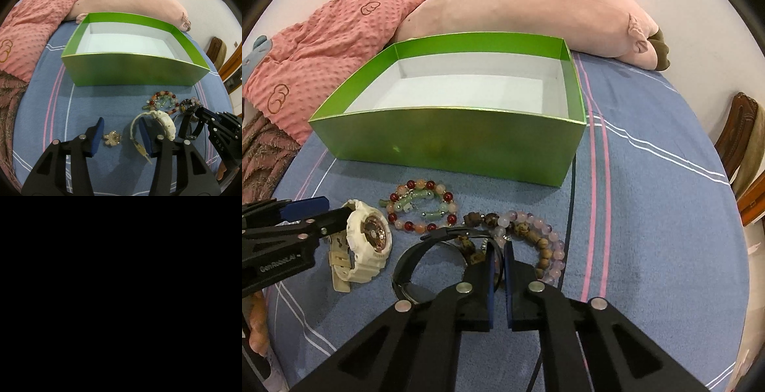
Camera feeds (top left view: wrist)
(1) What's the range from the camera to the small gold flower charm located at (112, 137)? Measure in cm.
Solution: 11.6 cm
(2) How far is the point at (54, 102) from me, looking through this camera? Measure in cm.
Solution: 13.4 cm
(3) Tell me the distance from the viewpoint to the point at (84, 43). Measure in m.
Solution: 0.178 m
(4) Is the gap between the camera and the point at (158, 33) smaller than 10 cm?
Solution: nope
